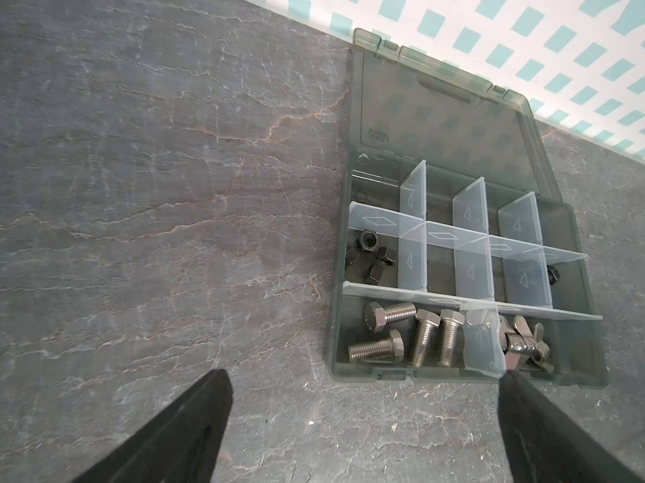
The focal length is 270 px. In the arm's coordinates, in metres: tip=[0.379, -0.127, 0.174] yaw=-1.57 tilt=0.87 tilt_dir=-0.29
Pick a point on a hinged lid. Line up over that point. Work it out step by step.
Hinged lid: at (427, 111)
Spot straight below the gripper: (298, 361)
Gap right in the picture ≈ 0.154 m
Gap up in the picture ≈ 0.295 m
Picture right, in the arm's axes = (cos(yaw), sin(yaw)) = (cos(-1.57), sin(-1.57)) = (0.001, -1.000)
Picture up, in the arm's axes = (-sin(yaw), cos(yaw)) = (1.000, 0.001)
Move = gap right * picture right + gap up * picture up = 0.154 * (0.001, -1.000) + 0.295 * (1.000, 0.001) = (0.295, -0.154) m
New position = tip + move = (0.379, -0.127) + (0.295, -0.154) = (0.674, -0.281) m
Length of the move = sqrt(0.295^2 + (-0.154)^2) = 0.333 m
Already lined up (within 0.02 m)? 0.333 >= 0.02, so no
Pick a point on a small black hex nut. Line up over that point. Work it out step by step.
Small black hex nut: at (373, 277)
Spot straight below the gripper: (298, 361)
Gap right in the picture ≈ 0.065 m
Gap up in the picture ≈ 0.070 m
Picture right, in the arm's axes = (cos(yaw), sin(yaw)) = (cos(-1.57), sin(-1.57)) = (0.001, -1.000)
Picture up, in the arm's axes = (-sin(yaw), cos(yaw)) = (1.000, 0.001)
Move = gap right * picture right + gap up * picture up = 0.065 * (0.001, -1.000) + 0.070 * (1.000, 0.001) = (0.070, -0.065) m
New position = tip + move = (0.379, -0.127) + (0.070, -0.065) = (0.449, -0.192) m
Length of the move = sqrt(0.070^2 + (-0.065)^2) = 0.096 m
Already lined up (within 0.02 m)? 0.096 >= 0.02, so no
